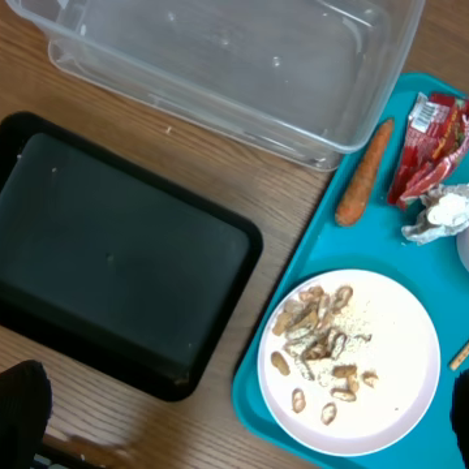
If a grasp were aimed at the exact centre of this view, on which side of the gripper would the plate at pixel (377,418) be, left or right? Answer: right
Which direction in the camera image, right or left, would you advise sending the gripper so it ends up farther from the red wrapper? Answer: left
